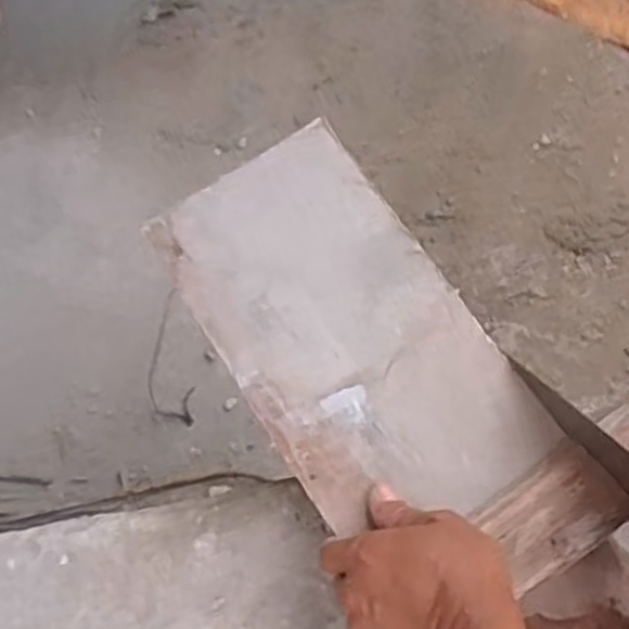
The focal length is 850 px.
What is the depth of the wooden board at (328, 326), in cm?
54.3
